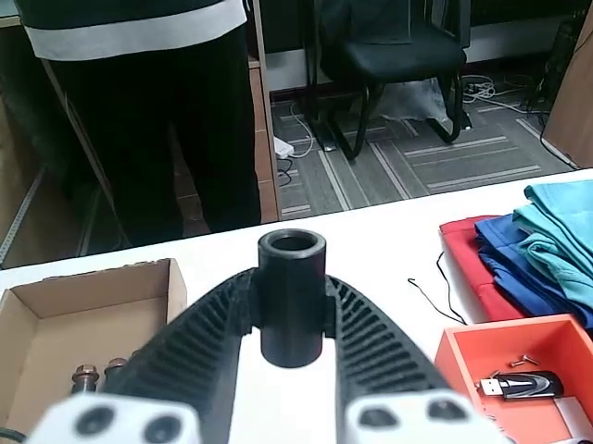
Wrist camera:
Tell me the width of the matt black sleeve at <290, 277> in the real world. No need to be exact.
Answer:
approx. 2 centimetres
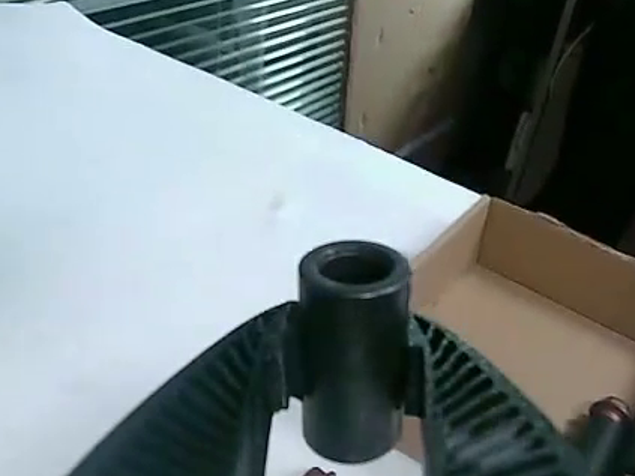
Tell me the width of the sleeve at <353, 319> in the real world. No need to be exact.
Answer:
approx. 2 centimetres
